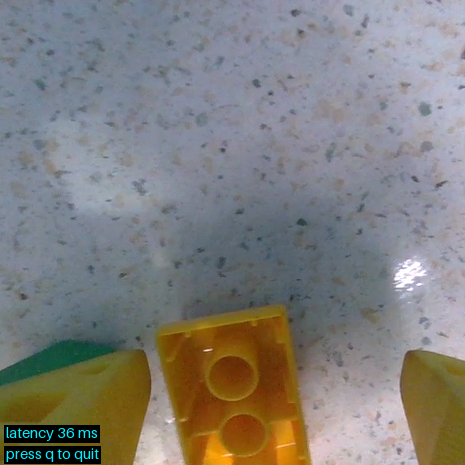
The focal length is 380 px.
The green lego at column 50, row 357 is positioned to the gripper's left.
